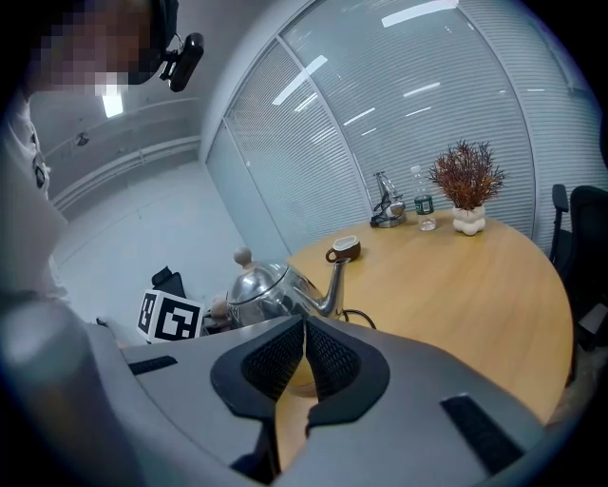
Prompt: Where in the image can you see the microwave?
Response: Not in this picture.

Prompt: Find a kettle and give the pixel.
Response: column 262, row 284

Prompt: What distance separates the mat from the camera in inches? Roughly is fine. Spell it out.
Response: No mat visible.

